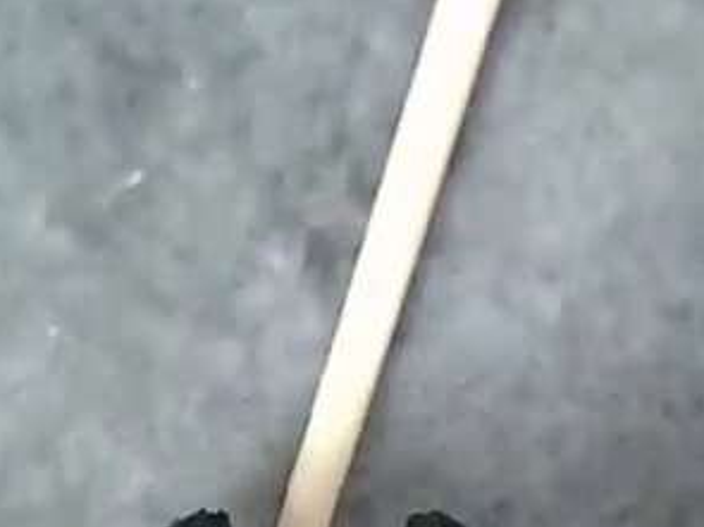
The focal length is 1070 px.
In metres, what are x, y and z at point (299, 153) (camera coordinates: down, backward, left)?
(-0.012, -0.117, 0.006)

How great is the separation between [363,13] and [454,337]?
3.7cm

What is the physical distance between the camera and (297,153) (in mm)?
117

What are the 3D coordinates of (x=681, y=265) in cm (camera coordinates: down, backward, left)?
(0.0, -12.3, -3.7)

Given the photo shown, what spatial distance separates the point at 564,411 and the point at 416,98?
4.1cm

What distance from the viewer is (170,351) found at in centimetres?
12.2

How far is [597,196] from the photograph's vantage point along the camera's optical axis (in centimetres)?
12.0

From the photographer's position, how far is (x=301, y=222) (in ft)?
0.390

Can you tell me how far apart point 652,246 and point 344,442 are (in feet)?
0.135

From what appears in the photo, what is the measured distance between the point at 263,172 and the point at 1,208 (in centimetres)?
2.9

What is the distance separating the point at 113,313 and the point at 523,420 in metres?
0.049

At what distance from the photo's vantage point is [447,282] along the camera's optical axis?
122 mm

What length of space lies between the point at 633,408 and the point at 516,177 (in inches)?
1.23

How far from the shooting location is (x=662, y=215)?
121 mm

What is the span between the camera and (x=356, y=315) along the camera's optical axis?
12.0 centimetres

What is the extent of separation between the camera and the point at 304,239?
11.9 cm

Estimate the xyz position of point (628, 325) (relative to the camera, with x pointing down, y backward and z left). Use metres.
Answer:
(0.007, -0.124, -0.032)

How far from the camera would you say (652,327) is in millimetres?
124
